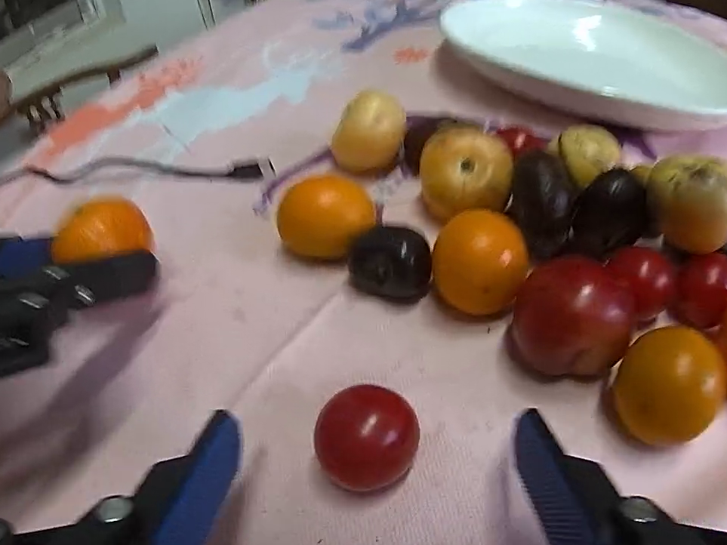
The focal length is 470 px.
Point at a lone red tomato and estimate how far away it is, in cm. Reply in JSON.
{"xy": [367, 436], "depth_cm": 12.2}
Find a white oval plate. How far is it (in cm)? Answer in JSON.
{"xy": [596, 65], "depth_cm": 31.3}
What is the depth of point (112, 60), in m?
1.037
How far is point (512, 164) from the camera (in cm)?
19.2
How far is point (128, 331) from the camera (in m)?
0.183
